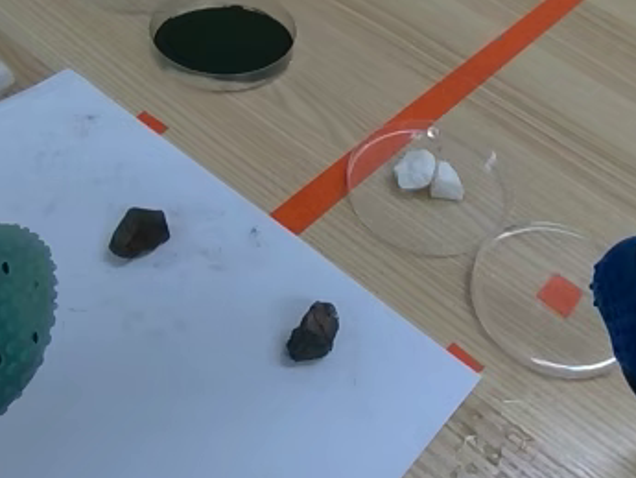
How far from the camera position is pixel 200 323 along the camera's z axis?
0.34 metres

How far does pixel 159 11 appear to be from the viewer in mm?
472

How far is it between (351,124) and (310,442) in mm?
194

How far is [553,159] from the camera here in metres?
0.42

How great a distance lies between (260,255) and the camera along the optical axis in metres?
0.36

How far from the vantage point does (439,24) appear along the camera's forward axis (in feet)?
1.60

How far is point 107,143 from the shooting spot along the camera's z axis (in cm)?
40.2

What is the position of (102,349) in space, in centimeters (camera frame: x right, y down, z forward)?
(-9.4, 4.9, 32.8)

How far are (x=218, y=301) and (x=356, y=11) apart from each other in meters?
0.24

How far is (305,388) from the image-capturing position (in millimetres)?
322

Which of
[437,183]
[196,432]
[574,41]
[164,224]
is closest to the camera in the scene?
[196,432]

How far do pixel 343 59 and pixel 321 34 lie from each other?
2.7 centimetres

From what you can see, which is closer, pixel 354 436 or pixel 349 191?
pixel 354 436

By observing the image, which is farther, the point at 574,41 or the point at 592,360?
the point at 574,41

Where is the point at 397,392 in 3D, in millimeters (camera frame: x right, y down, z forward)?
(36, 69, 322)

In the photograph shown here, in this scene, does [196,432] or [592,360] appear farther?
[592,360]

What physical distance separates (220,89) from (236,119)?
0.03 m

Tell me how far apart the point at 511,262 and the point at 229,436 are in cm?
16.6

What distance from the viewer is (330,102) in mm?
434

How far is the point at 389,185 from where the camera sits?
396 millimetres

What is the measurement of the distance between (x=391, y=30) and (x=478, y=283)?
20.4 centimetres

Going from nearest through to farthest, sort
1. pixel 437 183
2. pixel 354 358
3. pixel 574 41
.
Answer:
1. pixel 354 358
2. pixel 437 183
3. pixel 574 41

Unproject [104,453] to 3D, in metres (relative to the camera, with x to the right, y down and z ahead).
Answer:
(-0.086, 0.087, 0.300)
